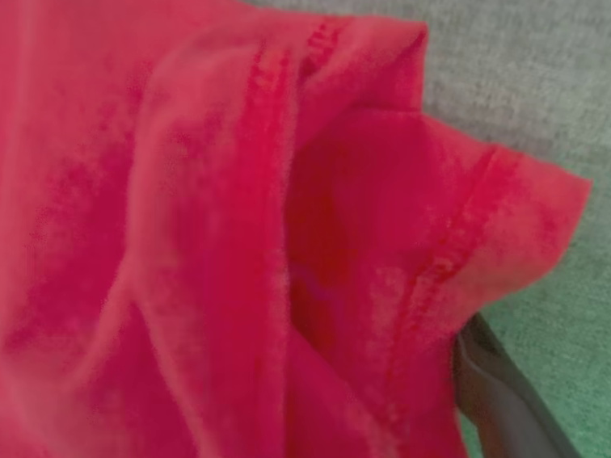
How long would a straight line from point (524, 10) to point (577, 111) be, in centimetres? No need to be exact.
approx 2 centimetres
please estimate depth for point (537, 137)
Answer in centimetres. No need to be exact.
That's 7 centimetres.
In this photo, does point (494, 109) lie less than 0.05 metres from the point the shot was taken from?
no
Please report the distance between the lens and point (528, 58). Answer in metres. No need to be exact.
Somewhere near 0.07 metres.
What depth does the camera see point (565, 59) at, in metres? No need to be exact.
Its depth is about 0.07 metres.
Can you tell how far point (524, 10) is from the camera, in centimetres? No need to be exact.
Depth: 7 centimetres.
